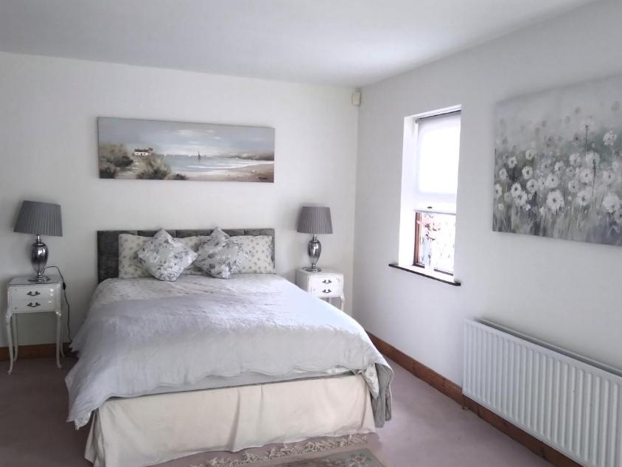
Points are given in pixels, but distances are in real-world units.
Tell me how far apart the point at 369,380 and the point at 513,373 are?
2.87 ft

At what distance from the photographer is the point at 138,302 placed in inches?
142

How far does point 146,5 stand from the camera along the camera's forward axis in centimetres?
304

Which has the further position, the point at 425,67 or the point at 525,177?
the point at 425,67

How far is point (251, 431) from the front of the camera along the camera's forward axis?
9.89ft

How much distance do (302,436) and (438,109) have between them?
260cm

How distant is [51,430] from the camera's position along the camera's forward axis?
3250 mm

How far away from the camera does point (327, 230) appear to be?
197 inches

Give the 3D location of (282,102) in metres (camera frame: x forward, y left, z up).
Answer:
(5.15, 0.28, 1.29)

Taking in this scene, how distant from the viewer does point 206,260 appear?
461 cm

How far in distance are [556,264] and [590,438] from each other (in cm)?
94

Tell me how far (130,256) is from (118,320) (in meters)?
1.49

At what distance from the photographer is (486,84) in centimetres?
354

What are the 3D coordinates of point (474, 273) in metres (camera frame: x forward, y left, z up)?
(3.68, -1.15, -0.28)

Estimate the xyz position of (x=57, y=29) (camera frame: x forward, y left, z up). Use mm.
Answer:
(3566, 1706, 1377)

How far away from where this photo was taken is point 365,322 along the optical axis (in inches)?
207

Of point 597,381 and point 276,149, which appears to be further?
point 276,149

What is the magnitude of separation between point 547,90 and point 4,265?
4305 mm

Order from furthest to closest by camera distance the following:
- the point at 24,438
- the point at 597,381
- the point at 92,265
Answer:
the point at 92,265
the point at 24,438
the point at 597,381

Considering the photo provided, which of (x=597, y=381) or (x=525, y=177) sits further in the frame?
(x=525, y=177)

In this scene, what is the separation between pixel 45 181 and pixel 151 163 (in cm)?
88

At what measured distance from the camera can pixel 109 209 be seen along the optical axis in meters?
4.67

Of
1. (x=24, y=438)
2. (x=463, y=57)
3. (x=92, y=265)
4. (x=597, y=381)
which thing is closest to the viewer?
(x=597, y=381)
